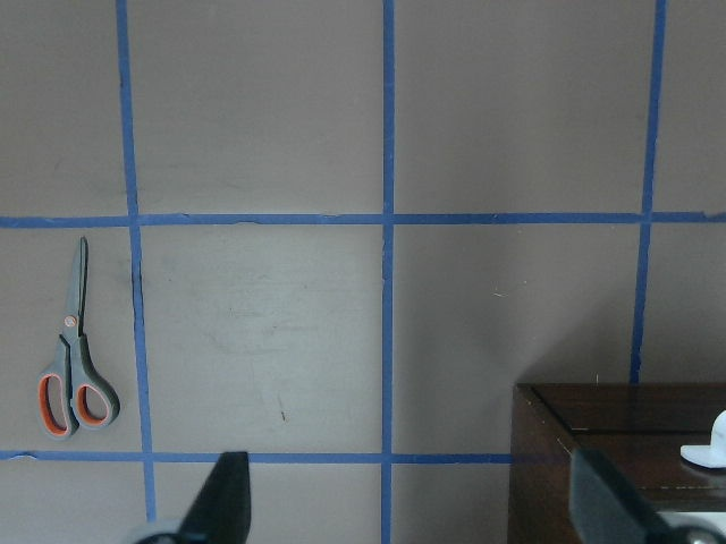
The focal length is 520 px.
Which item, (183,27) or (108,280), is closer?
(183,27)

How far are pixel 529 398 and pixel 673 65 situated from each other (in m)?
0.33

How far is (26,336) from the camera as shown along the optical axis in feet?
1.70

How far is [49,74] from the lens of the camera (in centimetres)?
48.5

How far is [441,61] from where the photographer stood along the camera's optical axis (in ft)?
1.56

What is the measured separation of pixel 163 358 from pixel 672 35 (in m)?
0.56

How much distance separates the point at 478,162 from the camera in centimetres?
48.8

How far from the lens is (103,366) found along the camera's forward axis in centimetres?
52.0

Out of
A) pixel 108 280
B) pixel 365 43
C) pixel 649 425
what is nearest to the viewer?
pixel 649 425

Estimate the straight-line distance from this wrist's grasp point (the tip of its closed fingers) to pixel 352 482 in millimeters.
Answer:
403

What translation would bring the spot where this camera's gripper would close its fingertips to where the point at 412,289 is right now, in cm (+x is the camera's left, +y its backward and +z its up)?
(-3.1, -34.4, 4.1)

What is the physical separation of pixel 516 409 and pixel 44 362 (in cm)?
46.6

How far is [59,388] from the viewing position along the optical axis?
523mm

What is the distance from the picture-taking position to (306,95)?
0.48 meters

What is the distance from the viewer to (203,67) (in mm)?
482

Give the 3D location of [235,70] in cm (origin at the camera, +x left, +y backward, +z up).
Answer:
(12.2, -48.2, 18.4)

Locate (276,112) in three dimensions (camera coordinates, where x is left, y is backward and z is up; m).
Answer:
(0.085, -0.486, 0.147)

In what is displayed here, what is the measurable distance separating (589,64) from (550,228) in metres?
0.15

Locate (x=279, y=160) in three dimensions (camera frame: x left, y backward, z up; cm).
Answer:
(8.3, -49.1, 10.4)

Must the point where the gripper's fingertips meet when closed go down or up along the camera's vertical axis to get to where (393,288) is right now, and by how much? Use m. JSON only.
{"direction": "up", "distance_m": 0.042}

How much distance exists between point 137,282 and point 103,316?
4.9 centimetres

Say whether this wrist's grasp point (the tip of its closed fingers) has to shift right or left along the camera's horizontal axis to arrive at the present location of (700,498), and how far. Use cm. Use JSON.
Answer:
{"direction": "right", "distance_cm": 18.4}

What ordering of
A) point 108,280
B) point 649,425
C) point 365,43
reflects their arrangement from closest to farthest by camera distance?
point 649,425 < point 365,43 < point 108,280

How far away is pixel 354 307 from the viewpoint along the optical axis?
0.51m

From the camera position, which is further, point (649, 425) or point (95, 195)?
point (95, 195)

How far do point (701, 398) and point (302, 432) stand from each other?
371 millimetres

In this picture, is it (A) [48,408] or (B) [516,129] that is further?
(A) [48,408]
